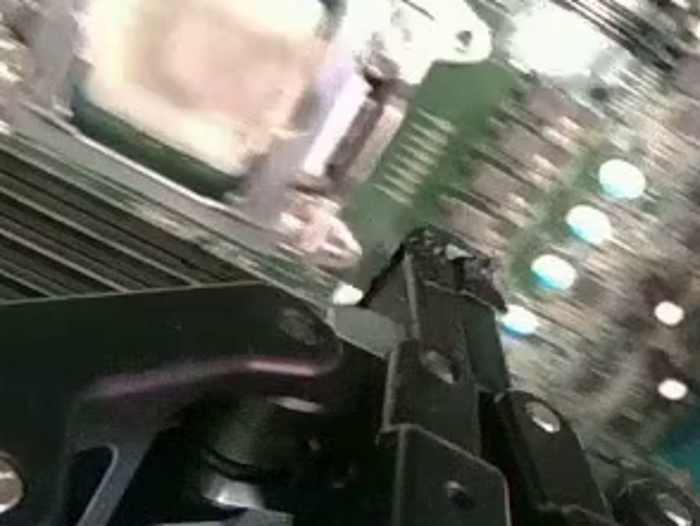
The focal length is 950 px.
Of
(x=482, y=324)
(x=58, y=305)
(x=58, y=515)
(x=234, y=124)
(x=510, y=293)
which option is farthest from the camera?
(x=510, y=293)

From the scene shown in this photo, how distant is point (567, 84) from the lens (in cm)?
20.7

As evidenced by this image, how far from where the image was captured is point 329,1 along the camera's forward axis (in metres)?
0.196

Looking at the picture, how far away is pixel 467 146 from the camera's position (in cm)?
21.4

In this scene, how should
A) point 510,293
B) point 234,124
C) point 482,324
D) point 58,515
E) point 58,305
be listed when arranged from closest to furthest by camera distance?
point 58,515 → point 58,305 → point 482,324 → point 234,124 → point 510,293

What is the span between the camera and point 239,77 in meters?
0.202

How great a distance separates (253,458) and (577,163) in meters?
0.132

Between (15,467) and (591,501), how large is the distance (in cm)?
6.6

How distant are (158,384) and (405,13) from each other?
0.128 meters

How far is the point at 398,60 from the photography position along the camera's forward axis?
203 mm

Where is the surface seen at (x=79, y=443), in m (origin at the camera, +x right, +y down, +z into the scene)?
(-0.024, 0.016, 0.084)

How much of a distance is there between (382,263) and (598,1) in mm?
75

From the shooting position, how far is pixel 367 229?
223mm

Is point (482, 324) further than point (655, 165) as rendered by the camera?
No

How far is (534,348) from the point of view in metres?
0.236

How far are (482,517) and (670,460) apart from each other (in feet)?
0.580

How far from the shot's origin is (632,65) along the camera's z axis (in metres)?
0.205

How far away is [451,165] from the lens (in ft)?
0.709

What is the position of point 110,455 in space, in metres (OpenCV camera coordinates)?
(-0.024, 0.019, 0.092)

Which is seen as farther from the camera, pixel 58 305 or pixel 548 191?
pixel 548 191

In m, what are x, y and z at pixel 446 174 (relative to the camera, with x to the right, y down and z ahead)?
(0.022, -0.020, 0.217)

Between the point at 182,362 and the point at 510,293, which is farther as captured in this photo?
the point at 510,293

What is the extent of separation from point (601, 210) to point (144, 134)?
10.3 centimetres
